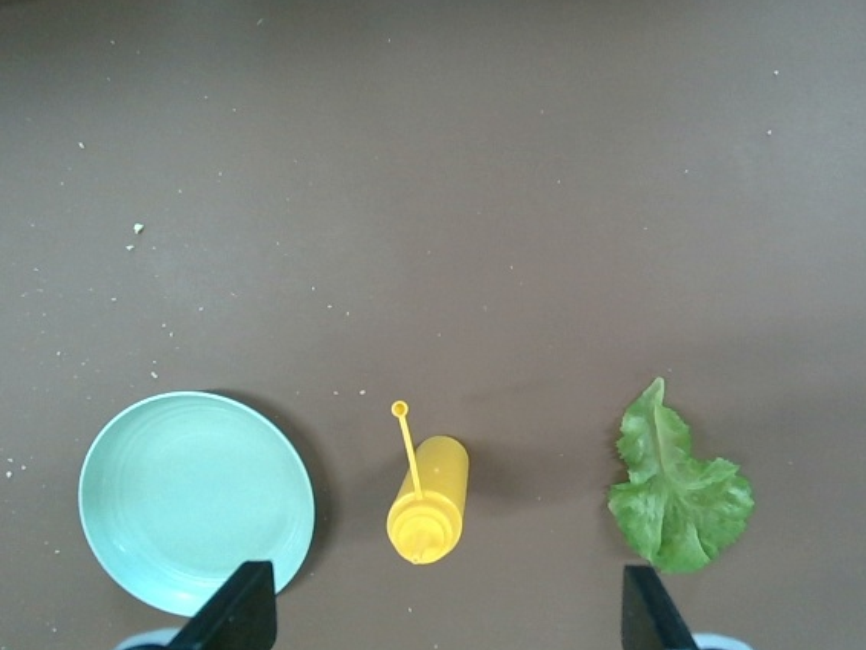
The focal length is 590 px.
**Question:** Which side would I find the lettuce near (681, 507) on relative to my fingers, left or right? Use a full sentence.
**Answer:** Aligning the TCP with the lettuce near (681, 507) requires a shift to the right.

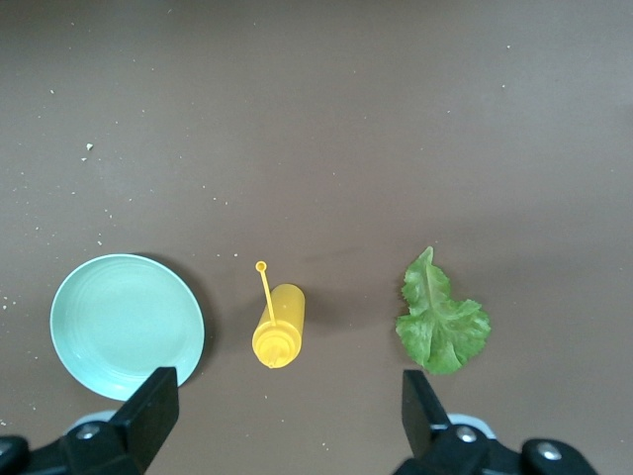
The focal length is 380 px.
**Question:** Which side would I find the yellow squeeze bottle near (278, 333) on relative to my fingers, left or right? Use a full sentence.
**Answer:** Aligning the TCP with the yellow squeeze bottle near (278, 333) requires a shift to the left.

